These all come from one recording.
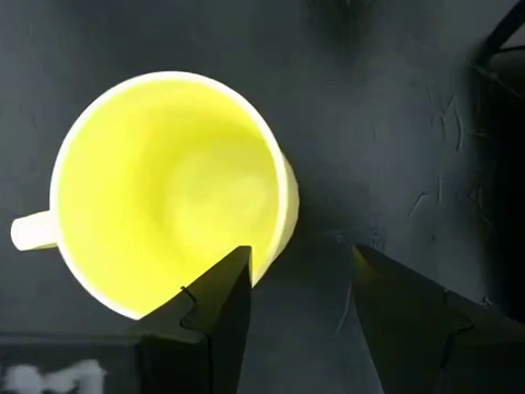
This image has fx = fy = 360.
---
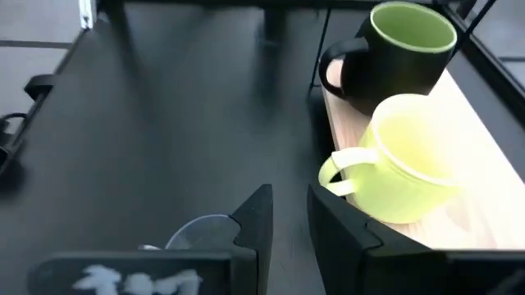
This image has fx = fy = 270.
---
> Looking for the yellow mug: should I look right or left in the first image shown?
left
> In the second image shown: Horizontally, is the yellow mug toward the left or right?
right
